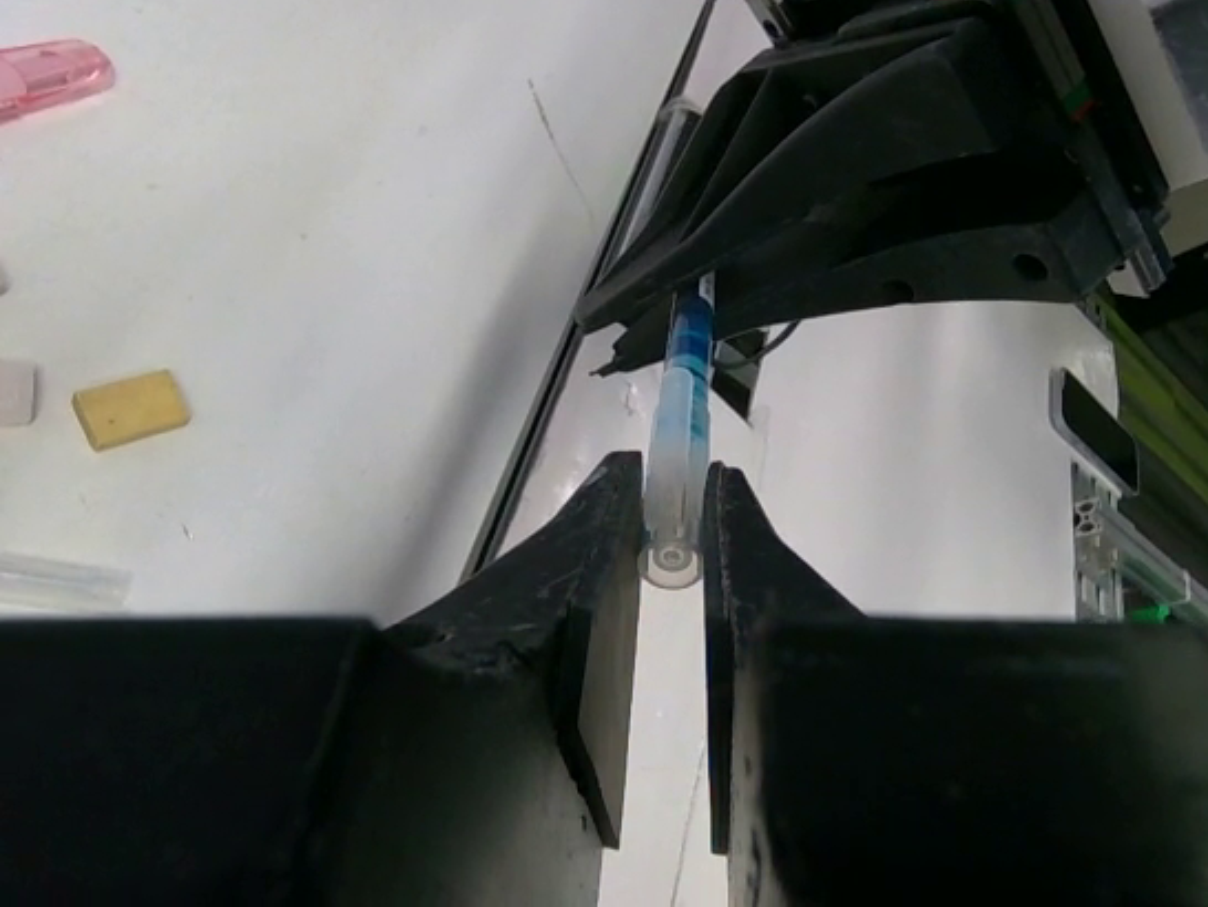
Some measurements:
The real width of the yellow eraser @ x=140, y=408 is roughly 2 cm.
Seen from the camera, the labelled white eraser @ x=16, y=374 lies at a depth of 31 cm.
